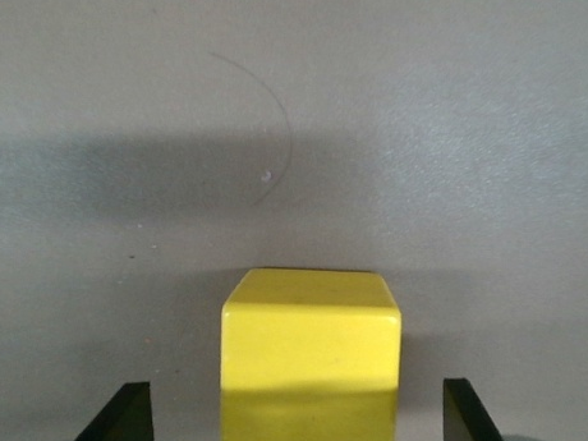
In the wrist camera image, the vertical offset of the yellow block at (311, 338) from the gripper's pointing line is 1 inch up.
